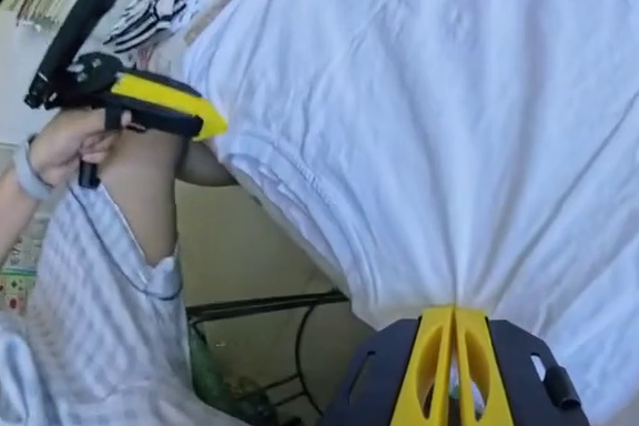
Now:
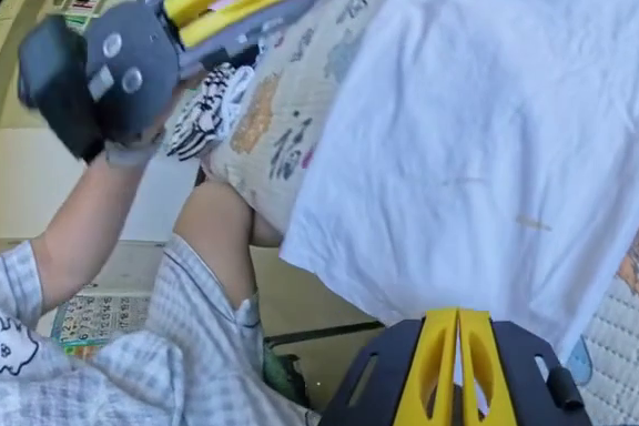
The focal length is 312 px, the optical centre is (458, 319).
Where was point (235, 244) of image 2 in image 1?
[158, 173]
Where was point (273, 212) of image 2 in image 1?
[228, 138]
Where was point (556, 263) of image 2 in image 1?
out of view
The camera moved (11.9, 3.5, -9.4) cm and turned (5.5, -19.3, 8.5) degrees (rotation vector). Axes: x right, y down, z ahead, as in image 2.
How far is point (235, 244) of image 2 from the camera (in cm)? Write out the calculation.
Match in image 1: (158, 173)
Lens distortion: too large to triangulate
Depth by eye ≈ 49.2 cm
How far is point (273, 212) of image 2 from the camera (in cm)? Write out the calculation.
Match in image 1: (228, 138)
Lens distortion: too large to triangulate
Depth by eye ≈ 41.1 cm
